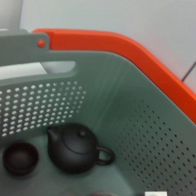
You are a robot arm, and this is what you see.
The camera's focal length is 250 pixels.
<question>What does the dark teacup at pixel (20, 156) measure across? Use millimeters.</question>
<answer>Maybe 47mm.</answer>
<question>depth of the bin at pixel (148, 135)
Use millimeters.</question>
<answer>I'd estimate 340mm.</answer>
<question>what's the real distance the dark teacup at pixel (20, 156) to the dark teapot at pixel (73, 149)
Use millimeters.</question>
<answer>It's about 76mm.</answer>
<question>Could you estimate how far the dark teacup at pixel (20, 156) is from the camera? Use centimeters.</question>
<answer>It's 35.6cm away.</answer>
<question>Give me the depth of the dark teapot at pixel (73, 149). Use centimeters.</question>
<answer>Approximately 35.0cm.</answer>
